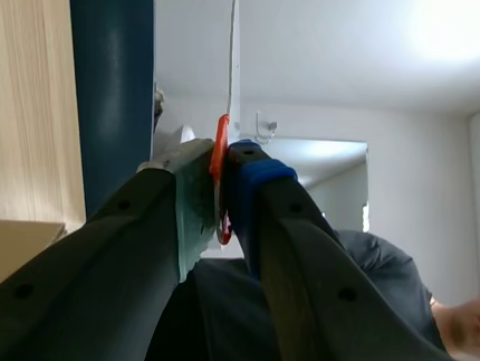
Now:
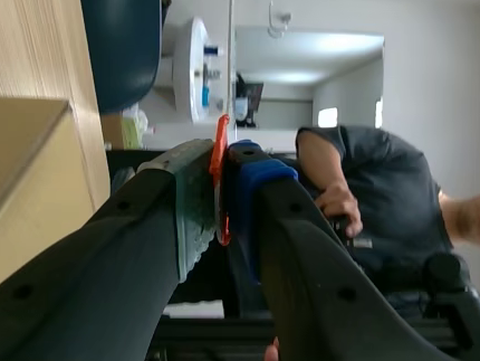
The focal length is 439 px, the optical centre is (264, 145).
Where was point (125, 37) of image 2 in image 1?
[117, 150]
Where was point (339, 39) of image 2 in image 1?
[324, 146]
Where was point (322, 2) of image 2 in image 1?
[306, 112]
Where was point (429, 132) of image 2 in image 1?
[416, 237]
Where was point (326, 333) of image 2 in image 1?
on the gripper
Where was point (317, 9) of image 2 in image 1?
[302, 118]
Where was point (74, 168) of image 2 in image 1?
hidden
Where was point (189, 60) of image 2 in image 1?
hidden
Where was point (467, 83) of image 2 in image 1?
[450, 188]
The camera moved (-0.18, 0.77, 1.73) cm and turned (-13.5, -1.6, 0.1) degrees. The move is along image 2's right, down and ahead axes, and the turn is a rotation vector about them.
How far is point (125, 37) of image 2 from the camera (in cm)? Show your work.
Same point in image 1: (117, 150)
Lens distortion: small
With the camera's turn undone = (117, 150) rotated by (13.5, 1.6, -0.1) degrees = (127, 46)
Shift in y = 46 − 37 = 9 px, too small to triangulate
Estimated depth ≈ 56.5 cm
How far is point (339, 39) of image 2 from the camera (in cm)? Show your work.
Same point in image 1: (324, 146)
Lens distortion: small
With the camera's turn undone = (324, 146) rotated by (13.5, 1.6, -0.1) degrees = (338, 40)
Shift in x = 338 − 339 = -1 px, too small to triangulate
Estimated depth ≈ 280.0 cm
